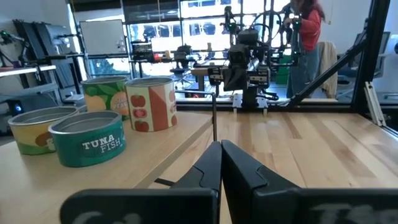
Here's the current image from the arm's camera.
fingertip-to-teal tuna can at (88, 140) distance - 12.5cm
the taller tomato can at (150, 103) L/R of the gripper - left
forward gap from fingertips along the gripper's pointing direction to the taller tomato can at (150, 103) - 12.9cm
